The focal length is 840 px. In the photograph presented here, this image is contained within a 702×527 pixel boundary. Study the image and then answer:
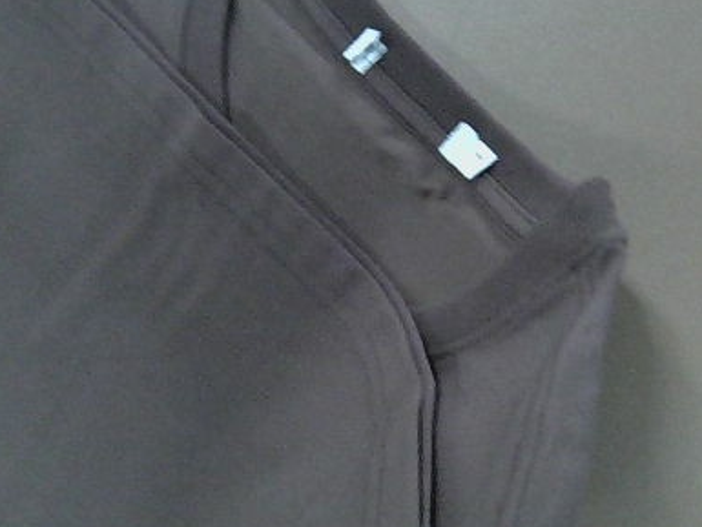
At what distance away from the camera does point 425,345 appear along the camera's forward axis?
0.288m

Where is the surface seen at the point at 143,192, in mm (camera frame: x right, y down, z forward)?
(-78, -27, 319)

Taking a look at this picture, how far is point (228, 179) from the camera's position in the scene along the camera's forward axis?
1.014 ft

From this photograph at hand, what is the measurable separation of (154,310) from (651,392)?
181 millimetres

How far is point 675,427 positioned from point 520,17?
14.5 centimetres

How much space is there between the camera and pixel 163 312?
1.050 ft

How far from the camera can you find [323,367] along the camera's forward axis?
303mm

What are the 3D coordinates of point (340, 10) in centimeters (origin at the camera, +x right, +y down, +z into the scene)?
(-0.4, -8.9, 29.9)

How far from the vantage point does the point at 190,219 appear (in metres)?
0.315

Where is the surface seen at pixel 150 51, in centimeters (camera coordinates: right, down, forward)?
(-7.5, -7.9, 31.8)

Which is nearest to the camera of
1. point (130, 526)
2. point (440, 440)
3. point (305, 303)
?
point (440, 440)

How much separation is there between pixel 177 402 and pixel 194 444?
0.056ft

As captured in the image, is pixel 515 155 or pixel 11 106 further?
pixel 11 106

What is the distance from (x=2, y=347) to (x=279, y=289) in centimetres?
12.1

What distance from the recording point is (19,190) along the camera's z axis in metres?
0.335

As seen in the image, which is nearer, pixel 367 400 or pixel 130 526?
pixel 367 400

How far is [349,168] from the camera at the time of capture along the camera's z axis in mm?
299

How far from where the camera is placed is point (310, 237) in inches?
11.87

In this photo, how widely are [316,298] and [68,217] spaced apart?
104mm

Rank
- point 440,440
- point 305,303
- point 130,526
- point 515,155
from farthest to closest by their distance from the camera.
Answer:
1. point 130,526
2. point 305,303
3. point 515,155
4. point 440,440

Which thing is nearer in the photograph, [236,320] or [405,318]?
[405,318]

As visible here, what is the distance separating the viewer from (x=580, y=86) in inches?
10.95

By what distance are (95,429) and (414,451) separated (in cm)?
13.2
